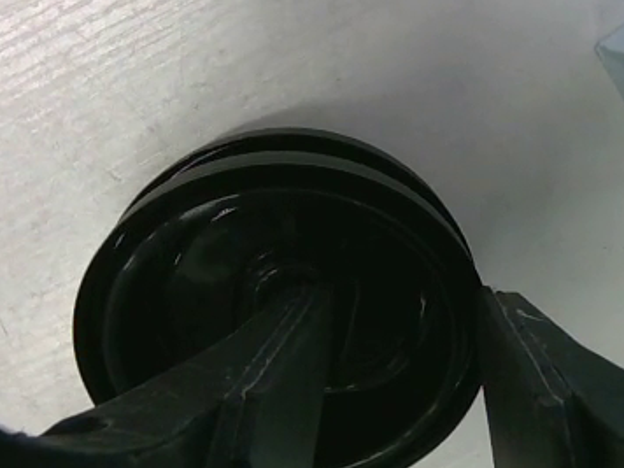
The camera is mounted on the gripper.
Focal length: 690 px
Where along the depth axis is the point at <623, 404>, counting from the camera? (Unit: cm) approximately 7.9cm
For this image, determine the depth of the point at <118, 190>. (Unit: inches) approximately 7.0in
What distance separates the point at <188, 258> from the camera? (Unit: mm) approximately 159mm
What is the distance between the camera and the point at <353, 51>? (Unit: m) approximately 0.168m
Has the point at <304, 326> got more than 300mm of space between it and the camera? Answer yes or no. no
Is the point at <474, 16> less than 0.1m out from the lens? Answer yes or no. no
